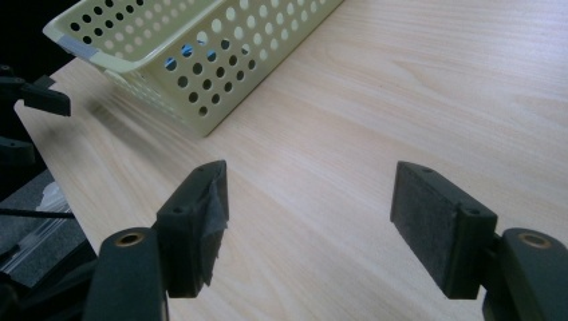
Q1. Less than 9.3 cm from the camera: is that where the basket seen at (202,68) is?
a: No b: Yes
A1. a

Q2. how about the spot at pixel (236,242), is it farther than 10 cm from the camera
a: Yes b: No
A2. a

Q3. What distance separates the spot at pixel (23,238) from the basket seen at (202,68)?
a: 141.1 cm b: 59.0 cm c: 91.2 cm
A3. a

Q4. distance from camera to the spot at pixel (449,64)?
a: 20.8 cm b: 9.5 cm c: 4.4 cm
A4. a

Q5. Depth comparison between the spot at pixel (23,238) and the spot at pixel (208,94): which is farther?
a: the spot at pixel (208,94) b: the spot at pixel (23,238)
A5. b

